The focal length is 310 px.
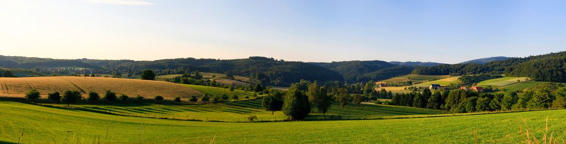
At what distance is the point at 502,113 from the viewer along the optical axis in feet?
131

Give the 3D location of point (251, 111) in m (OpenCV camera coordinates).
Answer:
(-7.23, 9.10, 71.99)

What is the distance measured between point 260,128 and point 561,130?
29.4 meters

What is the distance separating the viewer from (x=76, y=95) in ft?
216

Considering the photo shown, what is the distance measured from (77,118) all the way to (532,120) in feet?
173

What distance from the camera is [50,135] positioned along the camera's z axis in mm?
27606

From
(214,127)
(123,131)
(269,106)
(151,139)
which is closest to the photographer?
(151,139)

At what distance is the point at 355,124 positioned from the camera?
40.8 m

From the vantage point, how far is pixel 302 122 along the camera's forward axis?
164 feet

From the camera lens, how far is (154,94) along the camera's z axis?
79366 mm

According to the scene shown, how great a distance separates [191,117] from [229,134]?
82.0ft

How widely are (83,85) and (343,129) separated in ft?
246

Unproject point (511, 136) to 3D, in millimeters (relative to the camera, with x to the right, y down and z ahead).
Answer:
(15380, 4328, 19912)

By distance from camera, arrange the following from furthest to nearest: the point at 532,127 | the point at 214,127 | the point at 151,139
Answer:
the point at 214,127
the point at 151,139
the point at 532,127

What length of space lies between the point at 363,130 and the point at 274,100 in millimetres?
37234

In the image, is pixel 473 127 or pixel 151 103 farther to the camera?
pixel 151 103

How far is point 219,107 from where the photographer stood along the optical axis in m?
72.9

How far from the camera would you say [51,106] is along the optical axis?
188 feet

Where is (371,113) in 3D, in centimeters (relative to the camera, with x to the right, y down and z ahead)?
(2166, 1017, 7390)

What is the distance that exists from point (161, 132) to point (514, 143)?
3122 centimetres

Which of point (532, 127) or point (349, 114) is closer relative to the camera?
point (532, 127)

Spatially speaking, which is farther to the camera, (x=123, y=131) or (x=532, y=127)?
(x=123, y=131)

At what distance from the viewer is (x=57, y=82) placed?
8255 centimetres
